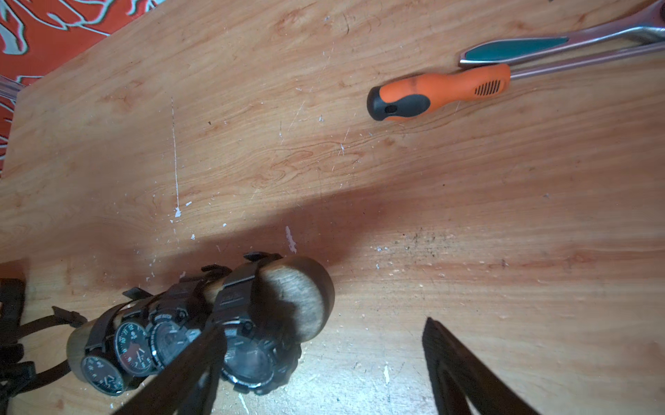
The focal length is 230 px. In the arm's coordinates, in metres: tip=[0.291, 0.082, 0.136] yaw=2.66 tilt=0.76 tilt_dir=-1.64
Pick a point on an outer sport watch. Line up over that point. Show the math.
Outer sport watch: at (264, 352)
Going straight down, the gripper lands at: (376, 293)
Gap right in the image ≈ -0.046 m
Gap up in the image ≈ -0.020 m
Image right, in the arm's axes = (cos(yaw), sin(yaw)) = (cos(2.66), sin(2.66)) = (-0.886, 0.463)
Image up, in the arm's axes = (-sin(yaw), cos(yaw)) = (-0.463, -0.886)
Move = gap right × image right + gap up × image up = -0.046 × (-0.886, 0.463) + (-0.020) × (-0.463, -0.886) = (0.050, -0.004) m
New position = tip + move = (0.291, 0.082) + (0.050, -0.004) = (0.341, 0.078) m
Length of the move = √(0.050² + (-0.004)²) = 0.050 m
Lined up before the move (within 0.02 m)? 0.050 ≥ 0.02, so no
